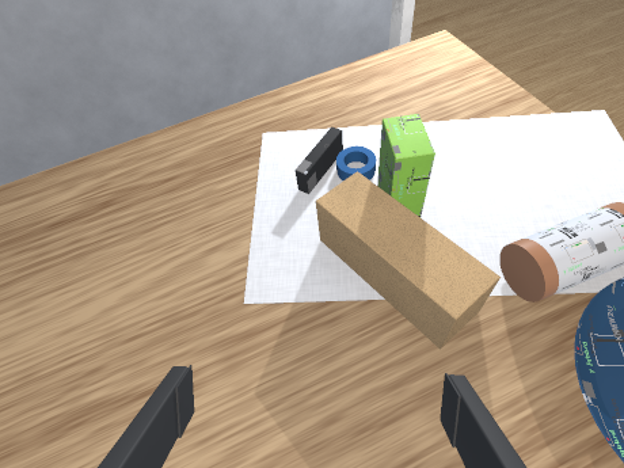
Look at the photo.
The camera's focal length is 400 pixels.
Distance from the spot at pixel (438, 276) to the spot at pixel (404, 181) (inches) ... 4.3
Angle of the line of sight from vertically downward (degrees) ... 37
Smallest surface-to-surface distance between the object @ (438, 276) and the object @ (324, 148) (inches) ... 2.6
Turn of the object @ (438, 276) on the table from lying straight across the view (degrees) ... 50
